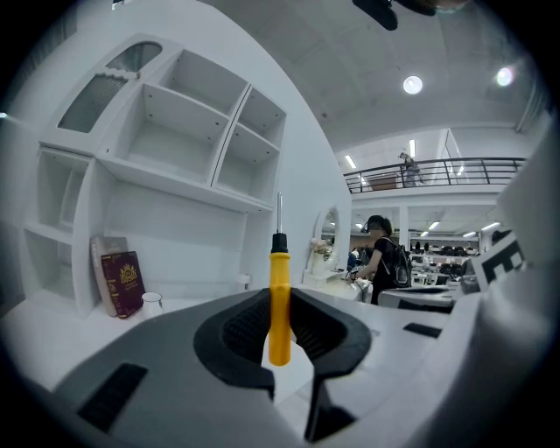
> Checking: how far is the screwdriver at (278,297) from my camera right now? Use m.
0.099 m
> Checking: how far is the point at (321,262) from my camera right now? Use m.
1.146 m
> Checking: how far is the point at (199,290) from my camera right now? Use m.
0.570 m
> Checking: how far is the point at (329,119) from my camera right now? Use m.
3.811 m
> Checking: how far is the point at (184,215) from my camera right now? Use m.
0.531 m
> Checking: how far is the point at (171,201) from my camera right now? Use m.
0.491 m
